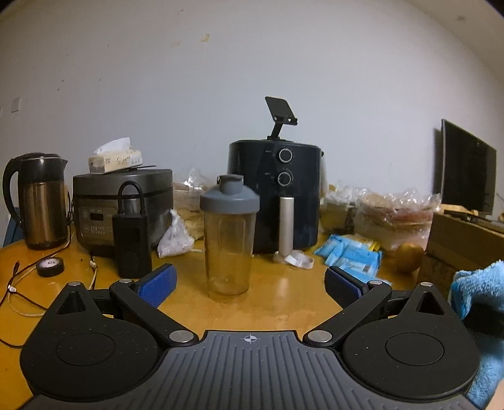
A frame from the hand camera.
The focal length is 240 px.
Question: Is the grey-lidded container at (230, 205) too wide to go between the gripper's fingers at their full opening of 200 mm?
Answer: no

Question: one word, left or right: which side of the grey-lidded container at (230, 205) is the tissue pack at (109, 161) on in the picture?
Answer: left

